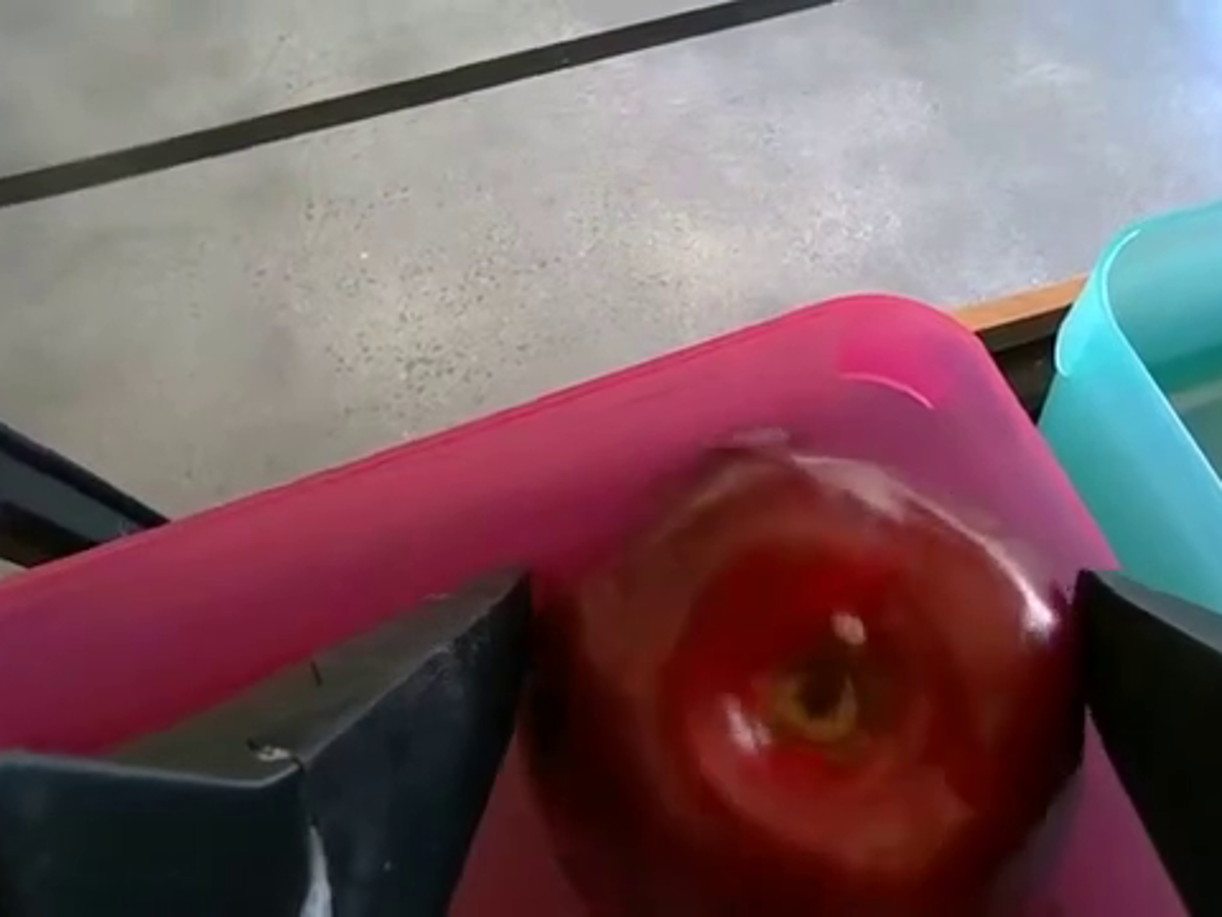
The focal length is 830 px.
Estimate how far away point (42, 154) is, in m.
1.37
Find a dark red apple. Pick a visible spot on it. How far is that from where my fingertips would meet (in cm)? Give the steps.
Where the fingertips would meet: pixel (784, 611), depth ~ 11.0 cm
Dark red apple: pixel (805, 727), depth ~ 8.8 cm
Forward = object depth - fingertip depth = 8.8 - 11.0 = -2.2 cm
Right of the fingertips ~ 0.0 cm
Down from the fingertips ~ 0.9 cm
Total distance = sqrt(forward**2 + right**2 + down**2) = sqrt((-2.2)**2 + 0.0**2 + 0.9**2) = 2.4 cm
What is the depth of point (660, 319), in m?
1.18
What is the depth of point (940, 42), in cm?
145.4
